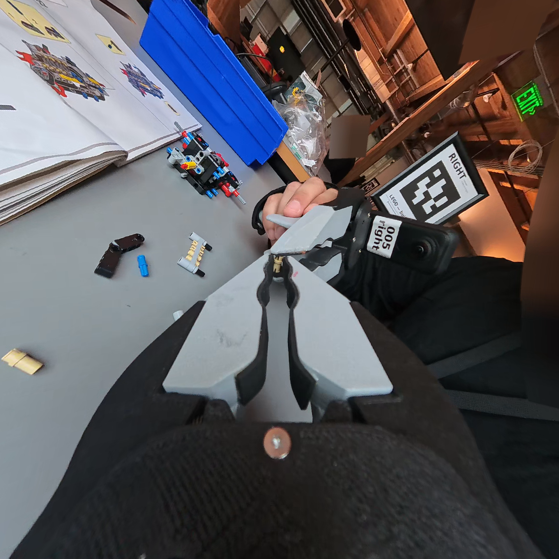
**Question:** What's the distance from my viewpoint to the spot at (33, 428)? (Unit: cm) Format: JSON
**Answer:** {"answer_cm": 9.2}

**Question:** Need depth of the spot at (421, 171) from the camera. (Unit: cm) Format: JSON
**Answer:** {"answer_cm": 79.0}

**Question:** what is distance of the spot at (488, 364) to the camera
(Unit: cm) Format: JSON
**Answer:** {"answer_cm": 26.7}

**Question:** From where the camera sits, does the spot at (435, 274) lie nearer than the spot at (479, 329)? Format: JSON
**Answer:** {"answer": true}

**Question:** Tell me the distance from the camera to the spot at (247, 362). (Unit: cm) Format: JSON
**Answer:** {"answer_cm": 7.1}

**Question:** distance camera the spot at (417, 45)
(Unit: cm) Format: JSON
**Answer:** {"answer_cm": 448.8}

**Question:** How far does the spot at (421, 171) sit from the spot at (417, 45)? (Unit: cm) Format: JSON
**Answer:** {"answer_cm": 593.9}

